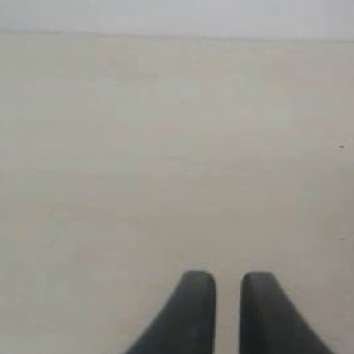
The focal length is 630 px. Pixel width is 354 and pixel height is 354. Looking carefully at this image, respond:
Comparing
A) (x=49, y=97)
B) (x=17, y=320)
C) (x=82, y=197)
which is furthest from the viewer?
(x=49, y=97)

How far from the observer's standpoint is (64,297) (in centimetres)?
36.0

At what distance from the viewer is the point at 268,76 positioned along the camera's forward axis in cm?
59.7

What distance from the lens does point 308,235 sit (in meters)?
0.40

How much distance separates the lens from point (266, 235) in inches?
15.69

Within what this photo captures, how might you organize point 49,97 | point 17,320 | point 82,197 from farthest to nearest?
1. point 49,97
2. point 82,197
3. point 17,320

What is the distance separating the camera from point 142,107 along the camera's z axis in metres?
0.55

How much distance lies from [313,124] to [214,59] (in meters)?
0.16

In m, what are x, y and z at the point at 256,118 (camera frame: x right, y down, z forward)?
(0.067, -0.050, 0.528)

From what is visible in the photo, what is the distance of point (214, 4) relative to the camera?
25.99 inches

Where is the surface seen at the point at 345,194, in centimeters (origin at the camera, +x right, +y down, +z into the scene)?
(11.9, 1.3, 43.4)

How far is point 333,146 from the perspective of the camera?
19.26 inches

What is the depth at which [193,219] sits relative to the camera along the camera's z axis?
41.4 centimetres

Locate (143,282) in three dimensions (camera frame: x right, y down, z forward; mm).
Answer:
(-19, 61, 366)

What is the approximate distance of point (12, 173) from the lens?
464mm

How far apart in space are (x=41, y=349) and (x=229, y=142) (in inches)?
9.03

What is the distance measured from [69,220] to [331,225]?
0.561 feet

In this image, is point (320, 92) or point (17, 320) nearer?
point (17, 320)

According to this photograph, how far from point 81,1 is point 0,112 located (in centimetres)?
18.8

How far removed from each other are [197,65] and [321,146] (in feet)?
0.59

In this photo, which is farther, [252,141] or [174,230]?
[252,141]

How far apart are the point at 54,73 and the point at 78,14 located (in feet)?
0.35

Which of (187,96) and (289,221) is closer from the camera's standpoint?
(289,221)
